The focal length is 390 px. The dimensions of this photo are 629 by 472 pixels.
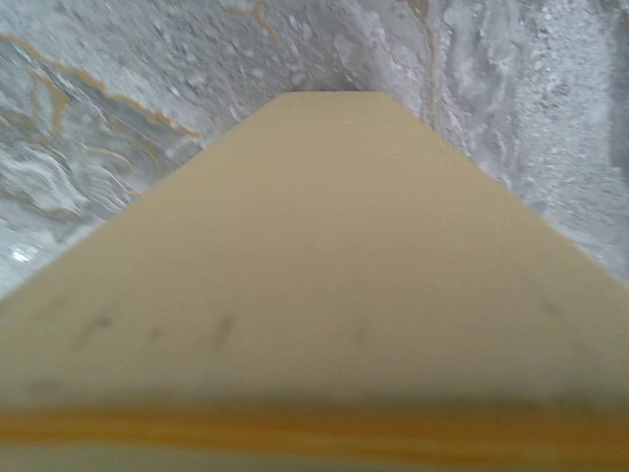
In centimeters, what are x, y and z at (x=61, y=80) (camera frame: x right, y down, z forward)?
(-9.0, -5.4, 13.3)

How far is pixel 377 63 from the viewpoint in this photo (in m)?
0.156

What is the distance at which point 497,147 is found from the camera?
187 mm

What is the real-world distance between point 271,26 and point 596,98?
0.162 meters

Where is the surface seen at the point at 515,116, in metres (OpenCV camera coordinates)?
(0.093, -0.057, 0.182)

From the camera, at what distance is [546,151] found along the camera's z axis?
19.5 cm

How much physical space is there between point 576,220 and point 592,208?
11 mm

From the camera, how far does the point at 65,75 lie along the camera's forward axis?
132mm

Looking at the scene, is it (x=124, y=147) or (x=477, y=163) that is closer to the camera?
(x=124, y=147)

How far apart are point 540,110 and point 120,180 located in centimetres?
19.2

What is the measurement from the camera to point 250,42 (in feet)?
0.464

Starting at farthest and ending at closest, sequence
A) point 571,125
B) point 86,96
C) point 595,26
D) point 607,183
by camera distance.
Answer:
point 607,183 > point 571,125 > point 595,26 > point 86,96

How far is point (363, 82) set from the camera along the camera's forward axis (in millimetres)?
158

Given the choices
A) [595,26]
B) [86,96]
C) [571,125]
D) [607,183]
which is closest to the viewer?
[86,96]

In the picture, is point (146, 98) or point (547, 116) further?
point (547, 116)

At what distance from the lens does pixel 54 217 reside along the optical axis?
152 millimetres

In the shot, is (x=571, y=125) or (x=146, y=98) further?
(x=571, y=125)

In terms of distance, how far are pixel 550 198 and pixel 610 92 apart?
0.057 meters

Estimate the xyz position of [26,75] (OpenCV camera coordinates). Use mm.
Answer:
(-100, -55, 130)

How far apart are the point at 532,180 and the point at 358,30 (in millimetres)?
121

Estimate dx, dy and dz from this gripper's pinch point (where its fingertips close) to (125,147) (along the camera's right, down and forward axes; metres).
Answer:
(-0.076, -0.069, 0.054)

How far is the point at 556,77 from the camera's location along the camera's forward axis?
0.178 metres

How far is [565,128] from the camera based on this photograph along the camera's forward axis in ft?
0.629

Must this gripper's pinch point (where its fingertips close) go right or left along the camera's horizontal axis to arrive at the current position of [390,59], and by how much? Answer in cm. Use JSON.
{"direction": "right", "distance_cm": 2.8}

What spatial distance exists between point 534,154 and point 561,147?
16 mm

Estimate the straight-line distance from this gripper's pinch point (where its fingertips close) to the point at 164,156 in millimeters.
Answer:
109
